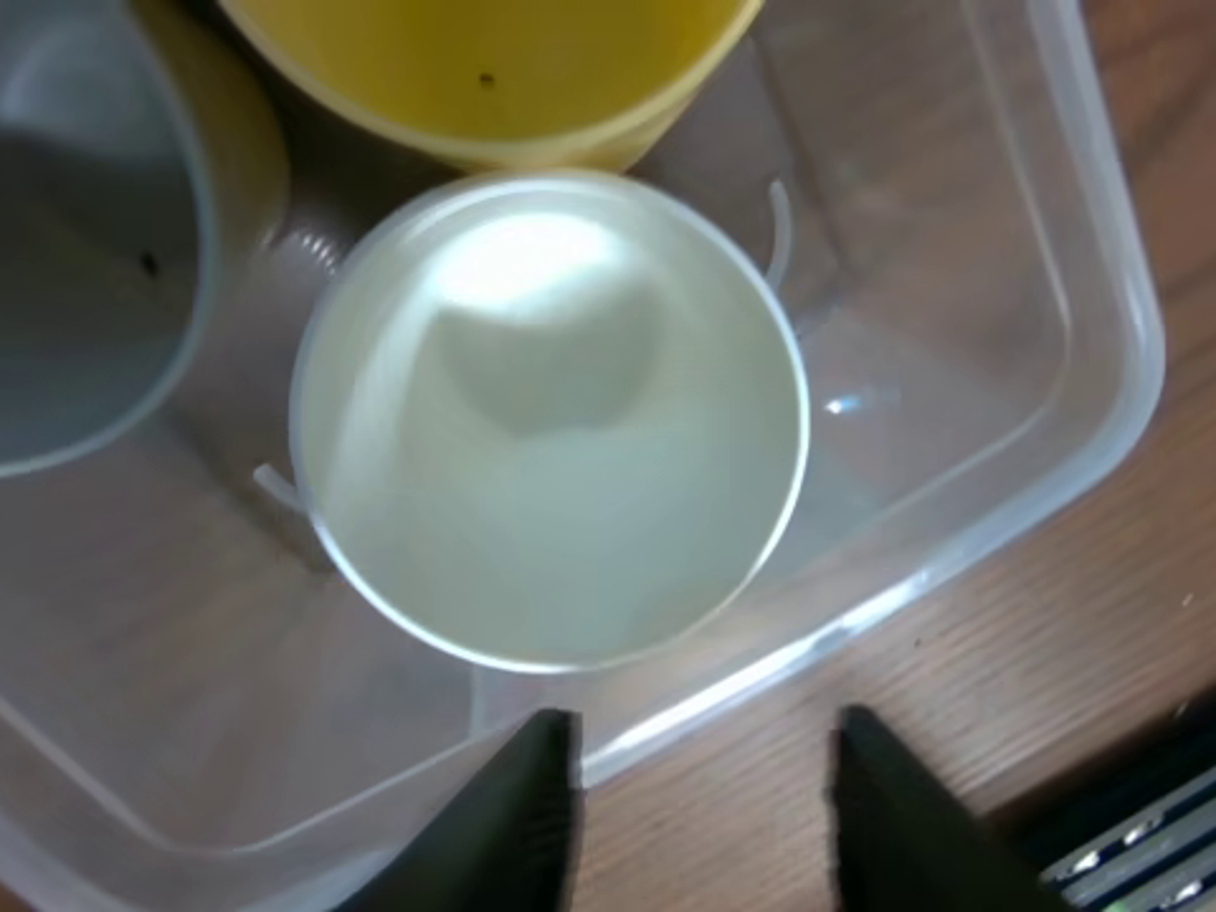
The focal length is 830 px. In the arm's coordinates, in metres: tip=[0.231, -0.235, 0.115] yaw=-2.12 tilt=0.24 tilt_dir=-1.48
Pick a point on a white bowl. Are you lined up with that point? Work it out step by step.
White bowl: at (553, 388)
Where the gripper would land: (632, 589)
Error right in the image ~ -0.011 m
Error up in the image ~ 0.031 m
Image right, in the arm's axes = (cos(yaw), sin(yaw)) = (cos(-2.12), sin(-2.12)) = (-0.522, -0.853)
Image up, in the arm's axes = (-sin(yaw), cos(yaw)) = (0.853, -0.522)
Move = error right * image right + error up * image up = -0.011 * (-0.522, -0.853) + 0.031 * (0.853, -0.522) = (0.032, -0.007) m
New position = tip + move = (0.231, -0.235) + (0.032, -0.007) = (0.263, -0.242) m
Length of the move = sqrt(0.032**2 + (-0.007)**2) = 0.033 m
Lined up (within 0.02 m)? 0.033 >= 0.02, so no
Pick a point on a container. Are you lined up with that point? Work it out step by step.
Container: at (168, 730)
Where the gripper would land: (632, 589)
Error right in the image ~ -0.114 m
Error up in the image ~ -0.076 m
Image right, in the arm's axes = (cos(yaw), sin(yaw)) = (cos(-2.12), sin(-2.12)) = (-0.522, -0.853)
Image up, in the arm's axes = (-sin(yaw), cos(yaw)) = (0.853, -0.522)
Move = error right * image right + error up * image up = -0.114 * (-0.522, -0.853) + (-0.076) * (0.853, -0.522) = (-0.005, 0.137) m
New position = tip + move = (0.231, -0.235) + (-0.005, 0.137) = (0.226, -0.098) m
Length of the move = sqrt((-0.005)**2 + 0.137**2) = 0.137 m
Lined up (within 0.02 m)? 0.137 >= 0.02, so no
